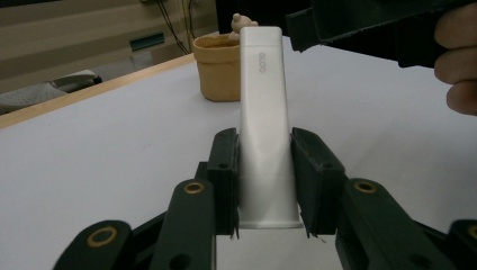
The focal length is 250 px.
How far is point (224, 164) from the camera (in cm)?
7.1
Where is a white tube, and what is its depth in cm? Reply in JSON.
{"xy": [267, 205], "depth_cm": 7.8}
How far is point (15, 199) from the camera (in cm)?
22.2
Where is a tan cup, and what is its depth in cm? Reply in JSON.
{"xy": [216, 51], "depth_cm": 29.9}
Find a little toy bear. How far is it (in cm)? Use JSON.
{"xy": [241, 20], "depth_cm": 31.7}
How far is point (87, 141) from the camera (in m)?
0.287
